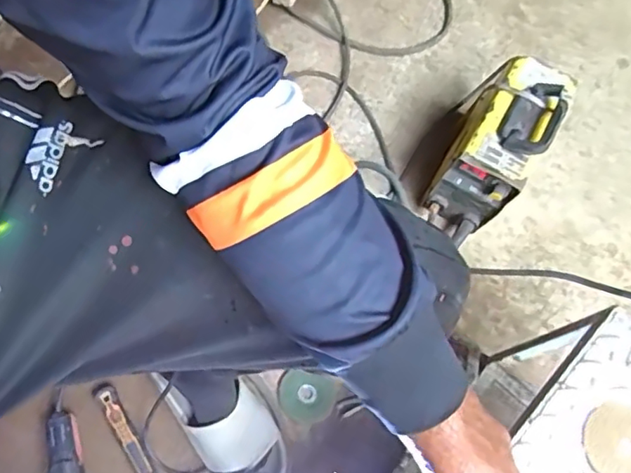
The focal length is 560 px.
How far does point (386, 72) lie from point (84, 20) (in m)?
0.955

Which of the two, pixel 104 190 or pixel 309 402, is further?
pixel 309 402

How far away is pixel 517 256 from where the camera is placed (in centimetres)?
104.3

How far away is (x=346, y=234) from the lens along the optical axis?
0.308 meters

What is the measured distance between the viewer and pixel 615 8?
1268 millimetres

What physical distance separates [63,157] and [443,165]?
69.0 centimetres

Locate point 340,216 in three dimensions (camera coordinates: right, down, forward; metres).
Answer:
(0.012, -0.010, 0.311)

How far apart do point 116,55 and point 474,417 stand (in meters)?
0.257

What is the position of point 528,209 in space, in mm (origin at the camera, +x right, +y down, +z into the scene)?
(359, -45, 1058)

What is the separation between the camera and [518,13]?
123.1 centimetres

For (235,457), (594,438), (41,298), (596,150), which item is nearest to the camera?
(41,298)

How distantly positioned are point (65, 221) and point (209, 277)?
0.104 metres

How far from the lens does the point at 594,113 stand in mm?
1162

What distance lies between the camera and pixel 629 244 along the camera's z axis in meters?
1.088

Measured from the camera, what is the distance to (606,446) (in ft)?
1.988

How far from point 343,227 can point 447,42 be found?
3.200ft

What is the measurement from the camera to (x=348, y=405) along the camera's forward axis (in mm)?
866

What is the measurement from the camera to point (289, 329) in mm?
321

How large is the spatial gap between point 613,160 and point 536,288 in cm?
31.7

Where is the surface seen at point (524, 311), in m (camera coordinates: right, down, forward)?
(0.333, 0.126, 0.993)

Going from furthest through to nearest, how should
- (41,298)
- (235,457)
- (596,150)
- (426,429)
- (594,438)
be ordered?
(596,150) > (235,457) > (594,438) > (41,298) > (426,429)

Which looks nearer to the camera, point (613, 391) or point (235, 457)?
point (613, 391)

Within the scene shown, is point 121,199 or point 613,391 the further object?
point 613,391
